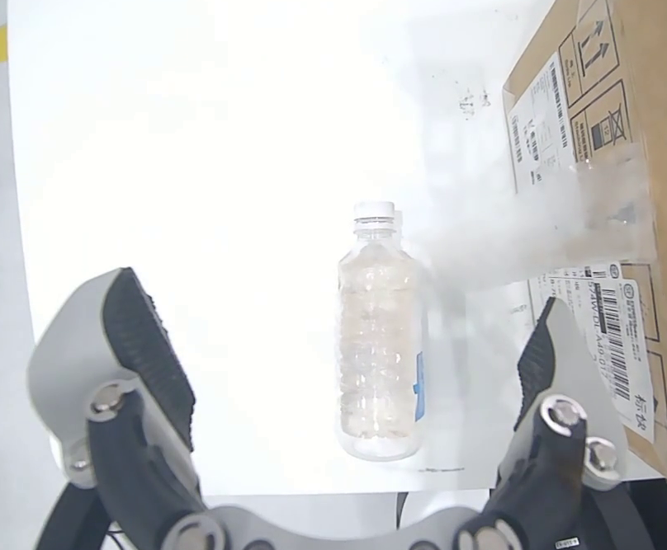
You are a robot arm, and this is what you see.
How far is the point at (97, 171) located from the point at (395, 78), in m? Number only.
0.267

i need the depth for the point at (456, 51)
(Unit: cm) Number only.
30.4

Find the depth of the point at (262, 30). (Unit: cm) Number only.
32.3

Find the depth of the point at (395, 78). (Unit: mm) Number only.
311

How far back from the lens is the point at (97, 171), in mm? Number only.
346

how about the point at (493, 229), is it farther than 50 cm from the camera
Nope.

